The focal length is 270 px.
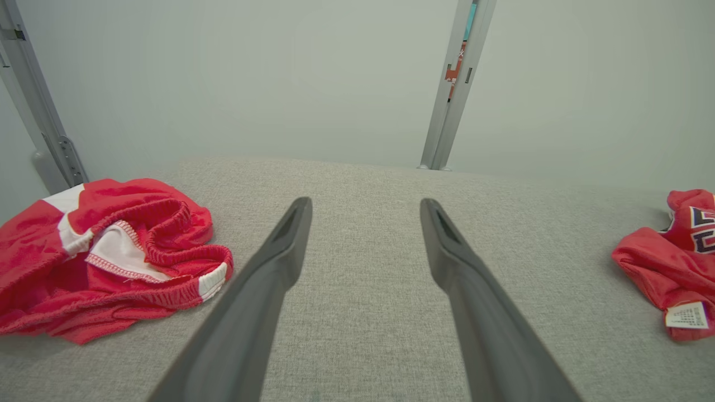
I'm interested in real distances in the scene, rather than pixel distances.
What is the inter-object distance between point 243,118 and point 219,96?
0.074 metres

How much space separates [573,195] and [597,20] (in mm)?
456

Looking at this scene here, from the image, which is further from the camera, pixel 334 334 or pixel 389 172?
pixel 389 172

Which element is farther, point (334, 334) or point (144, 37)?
point (144, 37)

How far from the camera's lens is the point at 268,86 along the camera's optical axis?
63.9 centimetres

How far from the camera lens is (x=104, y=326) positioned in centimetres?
17.0

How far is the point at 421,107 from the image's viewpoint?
668mm

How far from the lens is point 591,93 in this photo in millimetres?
650

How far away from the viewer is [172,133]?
69.3cm

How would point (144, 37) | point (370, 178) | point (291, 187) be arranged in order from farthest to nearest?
point (144, 37), point (370, 178), point (291, 187)

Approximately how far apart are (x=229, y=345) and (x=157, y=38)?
0.764 metres

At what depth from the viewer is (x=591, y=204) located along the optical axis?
391 millimetres

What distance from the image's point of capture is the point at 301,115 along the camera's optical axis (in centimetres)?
67.5

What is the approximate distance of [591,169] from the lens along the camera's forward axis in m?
0.759

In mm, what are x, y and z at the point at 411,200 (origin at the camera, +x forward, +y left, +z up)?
(342, -69, -8)

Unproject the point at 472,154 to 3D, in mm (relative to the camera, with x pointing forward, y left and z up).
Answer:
(736, -315, 105)

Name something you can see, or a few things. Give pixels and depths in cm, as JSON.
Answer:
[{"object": "thin grey metal post", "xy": [460, 85], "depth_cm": 64.2}, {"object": "plain pale wall", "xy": [279, 84], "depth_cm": 63.6}]

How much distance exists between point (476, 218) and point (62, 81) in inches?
37.62
